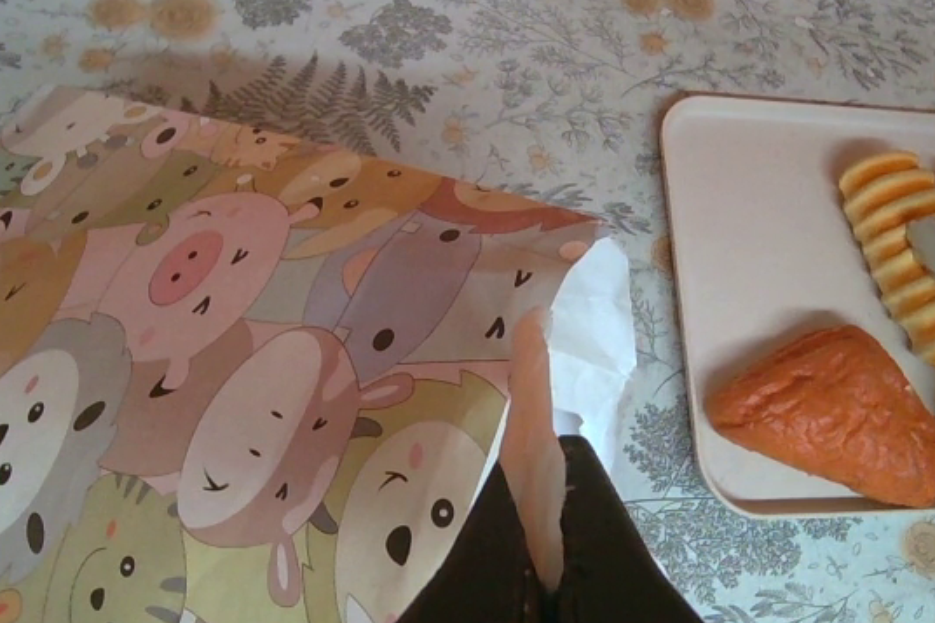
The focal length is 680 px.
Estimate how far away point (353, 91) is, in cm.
43.7
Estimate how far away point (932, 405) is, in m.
0.415
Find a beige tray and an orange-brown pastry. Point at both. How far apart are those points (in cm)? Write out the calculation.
Beige tray: pixel (770, 267), depth ≈ 43.6 cm
Orange-brown pastry: pixel (829, 407), depth ≈ 35.9 cm
Gap across the image ≈ 7.0 cm
Depth gap = 43.6 − 35.9 = 7.7 cm
Distance = √(gap across the image² + depth gap²) = √(7.0² + 7.7²) = 10.4 cm
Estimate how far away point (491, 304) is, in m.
0.162
